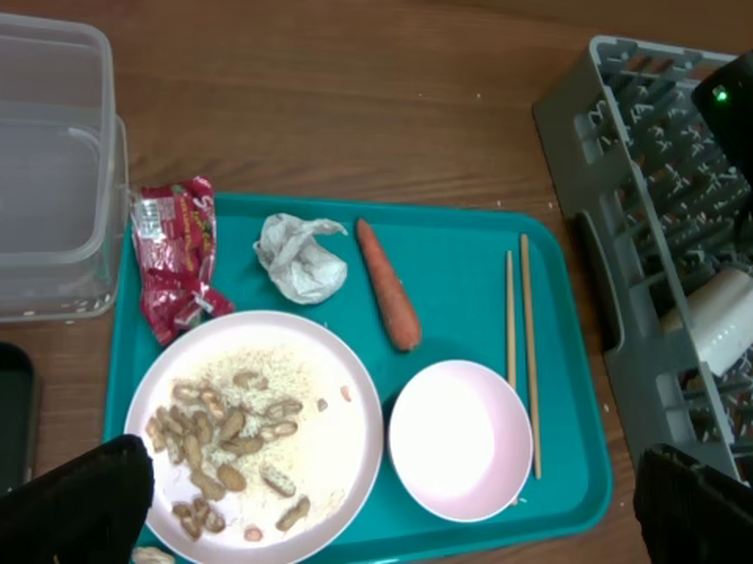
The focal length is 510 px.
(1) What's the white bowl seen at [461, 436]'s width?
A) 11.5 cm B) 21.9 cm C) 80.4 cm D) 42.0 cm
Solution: A) 11.5 cm
